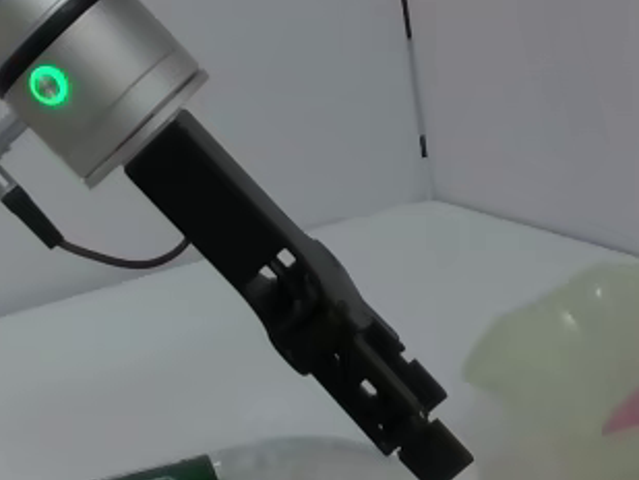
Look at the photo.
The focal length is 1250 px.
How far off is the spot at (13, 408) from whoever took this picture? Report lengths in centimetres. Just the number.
69.8
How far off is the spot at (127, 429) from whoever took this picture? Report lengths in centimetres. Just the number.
64.4
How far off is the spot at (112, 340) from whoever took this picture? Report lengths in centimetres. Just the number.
78.6
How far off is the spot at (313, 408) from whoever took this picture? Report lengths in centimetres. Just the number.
63.4
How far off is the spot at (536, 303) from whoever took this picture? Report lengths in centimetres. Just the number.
56.6
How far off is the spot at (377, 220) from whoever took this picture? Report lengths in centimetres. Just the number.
95.8
